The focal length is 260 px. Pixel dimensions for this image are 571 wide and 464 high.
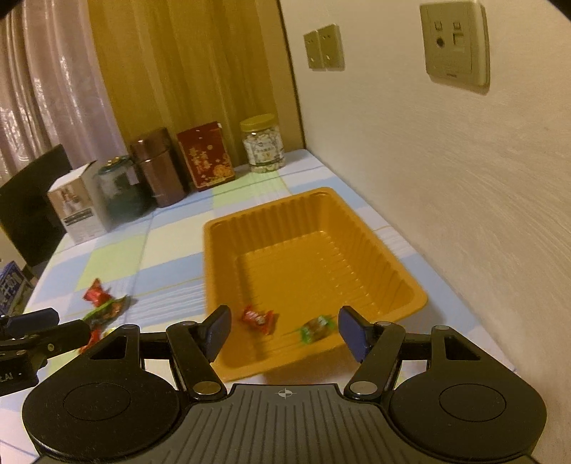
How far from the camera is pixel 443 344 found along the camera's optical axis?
0.070 m

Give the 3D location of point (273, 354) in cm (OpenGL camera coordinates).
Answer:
(-1.2, -12.2, -28.6)

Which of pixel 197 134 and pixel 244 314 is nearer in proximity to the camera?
pixel 244 314

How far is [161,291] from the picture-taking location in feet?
1.336

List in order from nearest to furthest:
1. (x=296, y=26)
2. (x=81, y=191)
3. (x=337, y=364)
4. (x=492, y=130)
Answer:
(x=492, y=130) < (x=337, y=364) < (x=296, y=26) < (x=81, y=191)

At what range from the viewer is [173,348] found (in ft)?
0.241

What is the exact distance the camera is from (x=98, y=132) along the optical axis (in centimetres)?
120.0

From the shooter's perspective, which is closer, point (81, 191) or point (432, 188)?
point (432, 188)

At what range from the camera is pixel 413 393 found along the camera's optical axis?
5.1 centimetres

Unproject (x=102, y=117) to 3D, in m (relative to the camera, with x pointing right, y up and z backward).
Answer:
(-1.065, 0.762, -1.169)

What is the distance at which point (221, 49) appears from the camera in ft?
1.773

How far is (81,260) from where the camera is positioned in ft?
1.757

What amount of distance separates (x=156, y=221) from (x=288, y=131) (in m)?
0.444

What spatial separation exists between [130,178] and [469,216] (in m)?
0.716

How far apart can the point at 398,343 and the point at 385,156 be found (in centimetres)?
36.6

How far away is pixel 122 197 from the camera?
0.596 metres

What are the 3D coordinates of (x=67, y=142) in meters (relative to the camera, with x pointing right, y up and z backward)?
(-1.355, 0.656, -1.169)

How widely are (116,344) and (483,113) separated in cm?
30.0

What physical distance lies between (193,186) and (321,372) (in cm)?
61.2

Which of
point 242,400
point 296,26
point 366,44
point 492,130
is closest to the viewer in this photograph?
point 242,400

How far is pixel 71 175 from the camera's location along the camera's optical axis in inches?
20.69

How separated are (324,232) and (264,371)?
27.6 cm

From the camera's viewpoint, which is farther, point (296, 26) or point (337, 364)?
point (296, 26)
